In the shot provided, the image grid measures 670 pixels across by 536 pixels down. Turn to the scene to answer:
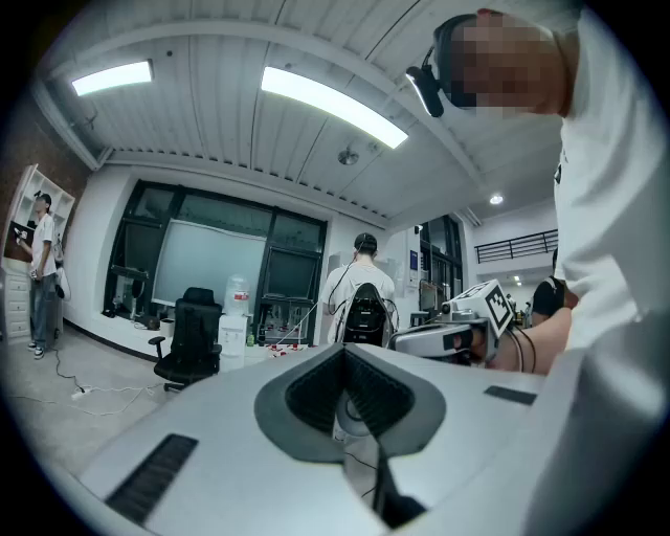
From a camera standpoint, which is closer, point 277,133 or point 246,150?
point 277,133

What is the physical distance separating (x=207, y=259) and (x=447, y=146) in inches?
129.34

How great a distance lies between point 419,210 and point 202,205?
141.96 inches

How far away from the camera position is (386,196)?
2.376 meters

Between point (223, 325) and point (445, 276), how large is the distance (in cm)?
583.4

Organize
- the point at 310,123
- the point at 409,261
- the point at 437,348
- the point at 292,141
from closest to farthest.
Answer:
the point at 437,348
the point at 310,123
the point at 292,141
the point at 409,261

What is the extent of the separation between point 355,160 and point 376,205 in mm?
1458

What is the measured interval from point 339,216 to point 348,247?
1.908 ft

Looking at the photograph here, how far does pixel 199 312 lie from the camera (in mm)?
1150

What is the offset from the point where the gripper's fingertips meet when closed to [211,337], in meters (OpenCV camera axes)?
(-1.282, 0.661, 1.166)

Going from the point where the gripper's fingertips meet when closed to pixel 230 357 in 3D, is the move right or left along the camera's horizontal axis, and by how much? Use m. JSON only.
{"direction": "left", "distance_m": 1.180}

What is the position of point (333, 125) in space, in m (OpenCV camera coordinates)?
(-0.043, -1.451, 1.285)

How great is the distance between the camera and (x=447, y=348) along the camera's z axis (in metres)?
0.154

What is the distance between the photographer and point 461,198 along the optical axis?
174.8 centimetres

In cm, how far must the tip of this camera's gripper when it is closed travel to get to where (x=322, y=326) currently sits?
224.5

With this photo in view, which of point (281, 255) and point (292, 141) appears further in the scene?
point (281, 255)

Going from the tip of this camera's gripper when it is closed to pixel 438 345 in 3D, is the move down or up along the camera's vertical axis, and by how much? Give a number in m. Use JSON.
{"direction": "down", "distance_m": 0.038}

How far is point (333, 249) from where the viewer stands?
2541 millimetres

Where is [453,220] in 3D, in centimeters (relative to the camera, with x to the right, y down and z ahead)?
(493.1, -200.1, 568.7)

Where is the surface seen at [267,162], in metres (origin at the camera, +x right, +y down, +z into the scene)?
(-0.972, -1.453, 1.850)

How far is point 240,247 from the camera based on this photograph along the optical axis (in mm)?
2222

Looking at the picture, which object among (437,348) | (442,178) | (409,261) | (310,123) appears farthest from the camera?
(409,261)

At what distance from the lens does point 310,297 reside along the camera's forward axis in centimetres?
267.1

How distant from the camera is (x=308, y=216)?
2.732 meters

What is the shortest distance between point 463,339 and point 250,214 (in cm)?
294.8

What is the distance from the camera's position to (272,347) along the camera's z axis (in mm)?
1827
